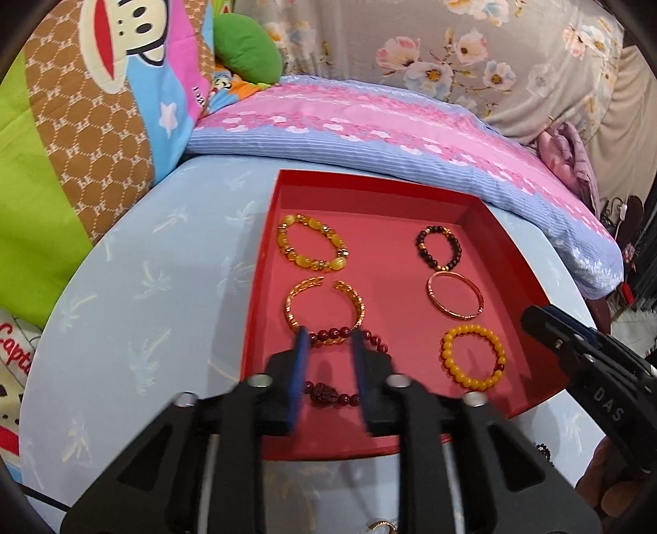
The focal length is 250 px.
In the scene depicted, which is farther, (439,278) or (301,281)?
(439,278)

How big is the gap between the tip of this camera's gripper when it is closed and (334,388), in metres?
0.048

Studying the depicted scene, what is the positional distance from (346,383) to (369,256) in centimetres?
12.3

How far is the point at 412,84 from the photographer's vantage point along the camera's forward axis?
858mm

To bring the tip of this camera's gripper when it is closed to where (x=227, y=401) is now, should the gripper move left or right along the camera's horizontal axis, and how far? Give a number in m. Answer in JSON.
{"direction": "left", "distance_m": 0.030}

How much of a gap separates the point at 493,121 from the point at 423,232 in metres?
1.122

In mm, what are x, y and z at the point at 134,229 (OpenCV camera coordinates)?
(-222, -43, 224)

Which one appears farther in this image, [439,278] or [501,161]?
[501,161]

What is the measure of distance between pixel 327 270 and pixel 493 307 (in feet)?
0.562

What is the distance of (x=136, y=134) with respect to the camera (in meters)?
0.216

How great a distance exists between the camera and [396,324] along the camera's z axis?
191mm

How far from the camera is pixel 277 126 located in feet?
1.259

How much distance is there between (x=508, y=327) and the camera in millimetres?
197

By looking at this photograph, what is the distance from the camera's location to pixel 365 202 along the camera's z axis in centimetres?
27.2

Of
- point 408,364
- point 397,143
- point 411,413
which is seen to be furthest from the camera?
point 397,143

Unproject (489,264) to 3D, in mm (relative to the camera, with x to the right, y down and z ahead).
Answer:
(183, -2, 245)

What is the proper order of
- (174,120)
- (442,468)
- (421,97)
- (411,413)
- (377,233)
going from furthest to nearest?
(421,97) > (174,120) > (377,233) > (411,413) > (442,468)

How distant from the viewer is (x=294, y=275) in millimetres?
212

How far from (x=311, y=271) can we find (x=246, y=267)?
5.8cm

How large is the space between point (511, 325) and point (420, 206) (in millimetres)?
168

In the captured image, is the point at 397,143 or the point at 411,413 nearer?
the point at 411,413

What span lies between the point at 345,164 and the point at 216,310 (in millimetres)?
289

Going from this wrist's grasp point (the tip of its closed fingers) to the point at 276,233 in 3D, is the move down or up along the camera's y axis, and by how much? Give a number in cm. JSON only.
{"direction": "up", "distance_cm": 6.6}

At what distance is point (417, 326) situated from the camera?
192mm

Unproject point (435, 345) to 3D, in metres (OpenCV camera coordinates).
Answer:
(0.085, 0.062, 0.181)

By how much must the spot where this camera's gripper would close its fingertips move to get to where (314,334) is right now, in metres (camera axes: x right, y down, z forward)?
(-0.009, 0.012, 0.040)

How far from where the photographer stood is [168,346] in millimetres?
153
